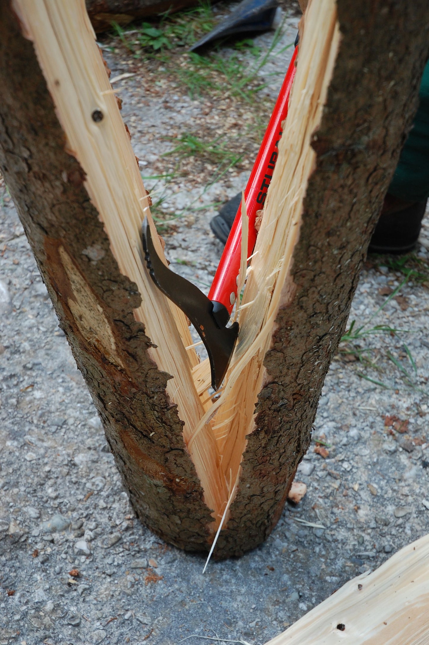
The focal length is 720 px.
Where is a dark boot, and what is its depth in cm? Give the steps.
Position in the image: (397, 226)
Edges: (381, 252), (413, 202)
Size in pixels = sqrt((413 - 381)**2 + (252 - 202)**2) = 59 px
Actual size ~ 11.2 cm
Depth = focal length * actual size / size in pixels = 720 * 11.2 / 59 = 136.7 cm
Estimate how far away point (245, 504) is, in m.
0.882
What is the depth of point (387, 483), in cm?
105.5
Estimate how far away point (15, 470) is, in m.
1.035
